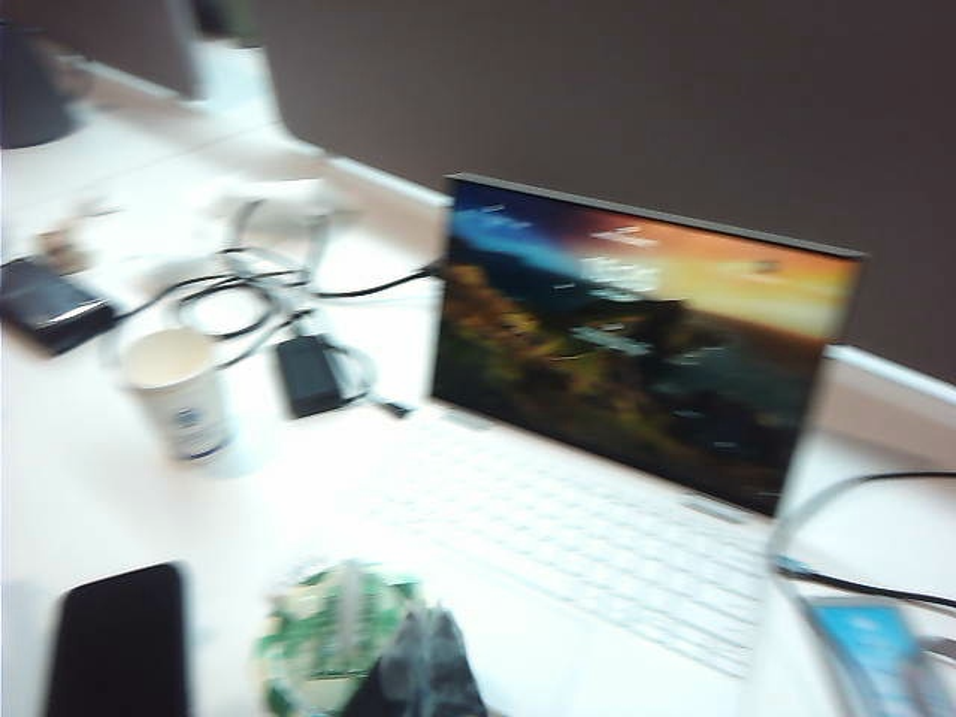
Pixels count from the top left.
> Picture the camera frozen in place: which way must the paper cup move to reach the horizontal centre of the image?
right
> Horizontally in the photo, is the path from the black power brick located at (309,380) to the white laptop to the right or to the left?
right
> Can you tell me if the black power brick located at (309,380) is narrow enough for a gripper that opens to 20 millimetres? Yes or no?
no
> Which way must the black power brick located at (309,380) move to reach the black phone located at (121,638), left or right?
left
